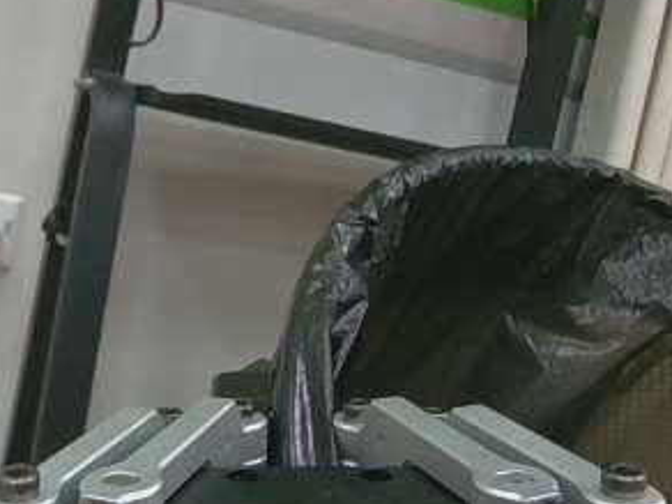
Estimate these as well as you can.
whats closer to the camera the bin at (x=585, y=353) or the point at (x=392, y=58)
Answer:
the bin at (x=585, y=353)
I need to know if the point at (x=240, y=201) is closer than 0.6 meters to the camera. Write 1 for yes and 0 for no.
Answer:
0
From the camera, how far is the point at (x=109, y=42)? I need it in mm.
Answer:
878 millimeters
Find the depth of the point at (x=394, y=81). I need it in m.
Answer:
1.157 meters
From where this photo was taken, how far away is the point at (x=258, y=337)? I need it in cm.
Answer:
115.7 centimeters
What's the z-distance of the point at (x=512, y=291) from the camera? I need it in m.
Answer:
0.300 meters
